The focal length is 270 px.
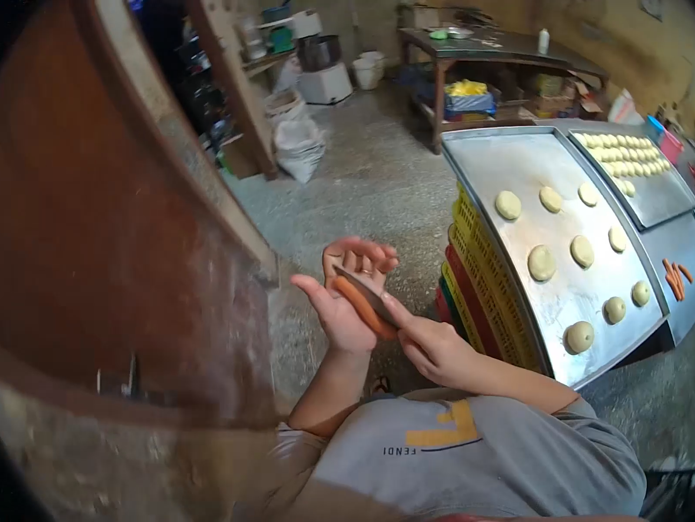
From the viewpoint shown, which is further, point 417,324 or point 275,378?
point 275,378

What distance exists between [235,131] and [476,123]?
2.195m

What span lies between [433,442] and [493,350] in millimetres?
601

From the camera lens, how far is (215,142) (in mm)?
2208

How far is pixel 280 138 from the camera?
6.356 ft

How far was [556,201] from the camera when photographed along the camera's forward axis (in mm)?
496

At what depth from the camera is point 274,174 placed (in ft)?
6.975

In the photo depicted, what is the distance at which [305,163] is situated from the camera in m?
2.007

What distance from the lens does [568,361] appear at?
33.7 centimetres

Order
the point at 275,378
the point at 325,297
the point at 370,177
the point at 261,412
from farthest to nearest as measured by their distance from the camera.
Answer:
the point at 370,177, the point at 275,378, the point at 261,412, the point at 325,297

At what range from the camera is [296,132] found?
6.640 ft

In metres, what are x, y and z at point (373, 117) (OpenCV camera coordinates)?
(0.224, -1.328, 2.226)

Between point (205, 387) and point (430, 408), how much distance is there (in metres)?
0.863

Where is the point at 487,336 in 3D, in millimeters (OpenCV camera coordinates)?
(424, 237, 718)

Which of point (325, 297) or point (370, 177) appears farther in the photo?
point (370, 177)

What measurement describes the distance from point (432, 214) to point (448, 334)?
1556 mm

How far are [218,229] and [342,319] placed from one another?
1.040 metres

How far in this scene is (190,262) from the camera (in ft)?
2.900

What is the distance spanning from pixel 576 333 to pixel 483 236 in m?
0.343

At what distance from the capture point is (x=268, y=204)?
2072mm

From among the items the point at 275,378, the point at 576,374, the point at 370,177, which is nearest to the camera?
the point at 576,374

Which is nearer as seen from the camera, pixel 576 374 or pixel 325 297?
pixel 325 297

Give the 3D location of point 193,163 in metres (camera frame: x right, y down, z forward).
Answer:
(-0.663, -0.406, 0.947)
